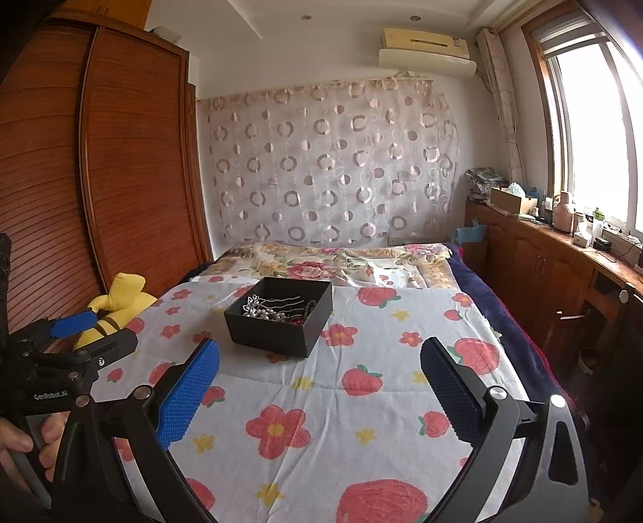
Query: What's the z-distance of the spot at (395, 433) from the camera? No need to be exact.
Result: roughly 0.2 m
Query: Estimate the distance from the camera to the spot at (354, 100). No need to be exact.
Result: roughly 1.7 m
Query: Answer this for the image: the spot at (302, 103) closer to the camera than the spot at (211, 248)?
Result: yes
